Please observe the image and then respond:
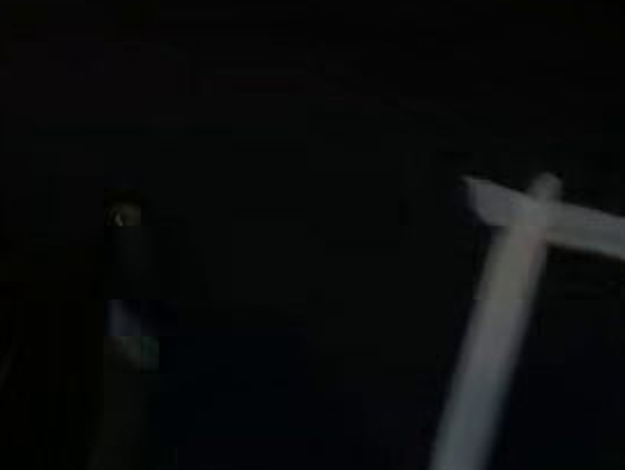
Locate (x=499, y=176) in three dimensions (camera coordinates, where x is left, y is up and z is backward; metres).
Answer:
(-0.127, 0.041, -0.628)

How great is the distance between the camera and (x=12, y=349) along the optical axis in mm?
83

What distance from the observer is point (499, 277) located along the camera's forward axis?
2.072ft

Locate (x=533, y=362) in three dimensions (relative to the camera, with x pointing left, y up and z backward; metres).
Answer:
(-0.150, -0.085, -0.638)

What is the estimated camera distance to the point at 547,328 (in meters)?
0.637

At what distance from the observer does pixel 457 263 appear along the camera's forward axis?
0.631 metres

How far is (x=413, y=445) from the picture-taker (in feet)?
2.105

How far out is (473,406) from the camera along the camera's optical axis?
641mm

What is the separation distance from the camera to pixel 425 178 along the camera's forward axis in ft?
2.054

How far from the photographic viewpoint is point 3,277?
0.090 metres

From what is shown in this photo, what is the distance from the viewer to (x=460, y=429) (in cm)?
64.2
